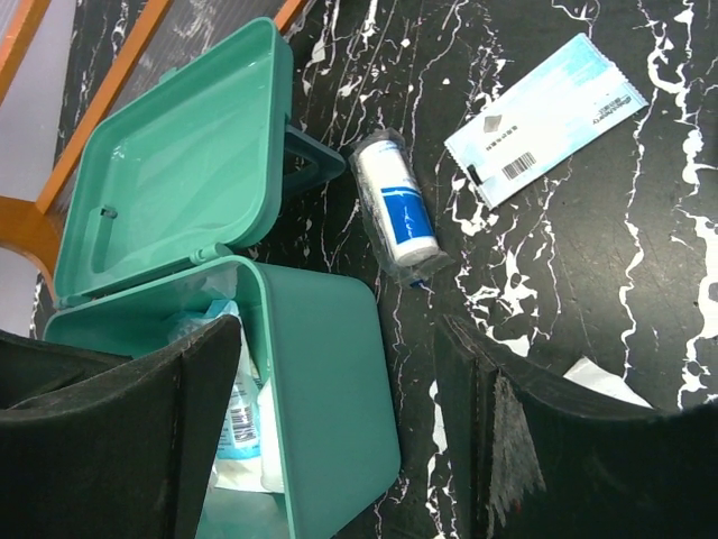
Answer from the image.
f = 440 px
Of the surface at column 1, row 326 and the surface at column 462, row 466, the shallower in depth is the surface at column 462, row 466.
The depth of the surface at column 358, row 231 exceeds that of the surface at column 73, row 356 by 0.084 m.
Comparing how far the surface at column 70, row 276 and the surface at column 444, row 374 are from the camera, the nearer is the surface at column 444, row 374.
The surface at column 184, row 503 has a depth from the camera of 0.098 m.
